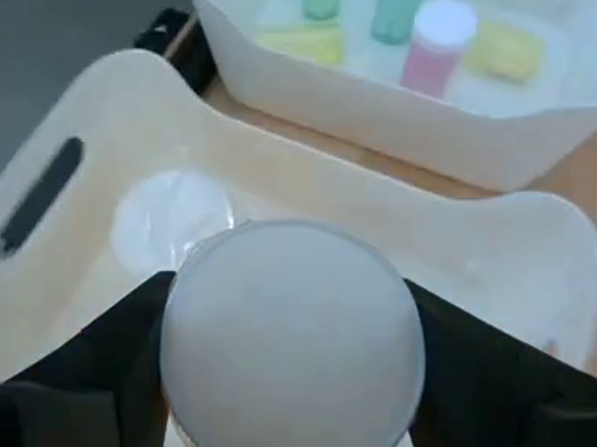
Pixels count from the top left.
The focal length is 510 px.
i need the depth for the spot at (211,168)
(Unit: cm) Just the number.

24.2

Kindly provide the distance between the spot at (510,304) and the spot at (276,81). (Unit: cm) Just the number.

14.4

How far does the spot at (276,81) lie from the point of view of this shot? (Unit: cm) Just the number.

24.8

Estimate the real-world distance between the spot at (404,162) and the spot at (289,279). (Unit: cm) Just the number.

19.8

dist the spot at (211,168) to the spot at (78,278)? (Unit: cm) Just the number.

8.0

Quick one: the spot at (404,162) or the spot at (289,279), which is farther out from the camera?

spot at (404,162)

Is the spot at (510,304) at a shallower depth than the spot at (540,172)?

yes

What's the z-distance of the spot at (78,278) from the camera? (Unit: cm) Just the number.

22.3

